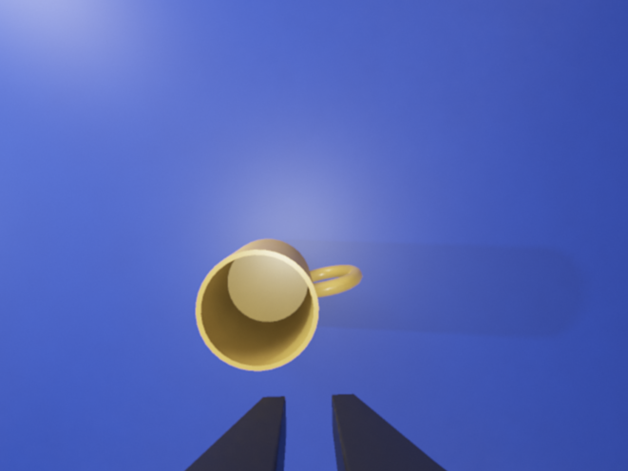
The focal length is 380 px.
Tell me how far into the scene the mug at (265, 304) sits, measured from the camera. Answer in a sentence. The scene depth at the mug at (265, 304) is 33.6 centimetres.
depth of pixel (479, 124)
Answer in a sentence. The depth of pixel (479, 124) is 34.1 centimetres.
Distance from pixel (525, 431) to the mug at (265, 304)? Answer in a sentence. A straight line from the mug at (265, 304) to pixel (525, 431) would be 27.0 centimetres long.
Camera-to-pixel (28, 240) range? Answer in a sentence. Along the camera's viewing axis, pixel (28, 240) is 32.6 centimetres out.
